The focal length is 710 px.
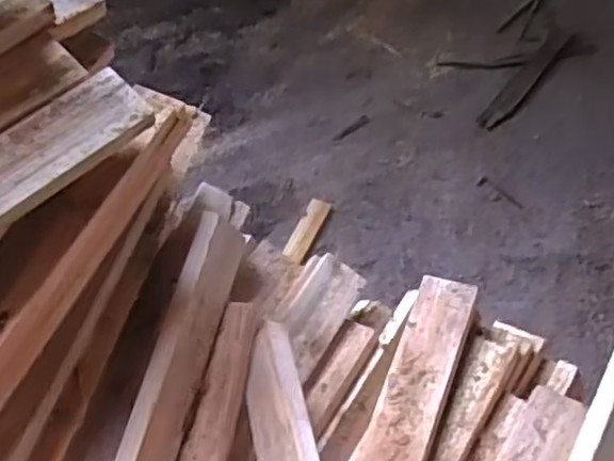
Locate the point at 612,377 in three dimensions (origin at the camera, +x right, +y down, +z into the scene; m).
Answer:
(0.246, 0.118, 0.568)

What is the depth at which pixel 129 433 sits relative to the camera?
55.5cm

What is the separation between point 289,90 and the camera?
2.094 m

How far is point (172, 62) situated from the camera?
2.196 meters

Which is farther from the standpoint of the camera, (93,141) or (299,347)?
(299,347)

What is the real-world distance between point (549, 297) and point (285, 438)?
50.08 inches

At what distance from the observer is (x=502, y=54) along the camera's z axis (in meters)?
2.127

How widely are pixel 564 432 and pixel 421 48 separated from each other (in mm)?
1728

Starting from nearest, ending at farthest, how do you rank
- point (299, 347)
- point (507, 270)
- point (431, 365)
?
point (431, 365) → point (299, 347) → point (507, 270)

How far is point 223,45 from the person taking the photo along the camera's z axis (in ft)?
7.280

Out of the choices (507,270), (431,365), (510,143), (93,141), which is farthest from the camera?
(510,143)

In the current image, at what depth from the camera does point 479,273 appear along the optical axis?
1701mm

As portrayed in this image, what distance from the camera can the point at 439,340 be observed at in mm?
623

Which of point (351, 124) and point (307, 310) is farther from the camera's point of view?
point (351, 124)

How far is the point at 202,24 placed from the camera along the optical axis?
2254 millimetres

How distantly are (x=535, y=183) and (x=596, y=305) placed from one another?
0.367 meters

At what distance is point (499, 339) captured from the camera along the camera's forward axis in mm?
660

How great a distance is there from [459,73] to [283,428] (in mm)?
1744

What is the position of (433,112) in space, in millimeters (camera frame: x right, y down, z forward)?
(356, -332, 1989)

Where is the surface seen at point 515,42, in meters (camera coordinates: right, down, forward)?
(0.630, -0.568, 2.134)

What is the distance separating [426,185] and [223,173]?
54.6 cm

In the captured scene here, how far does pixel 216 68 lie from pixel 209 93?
10.2cm

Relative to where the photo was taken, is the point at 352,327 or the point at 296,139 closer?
the point at 352,327
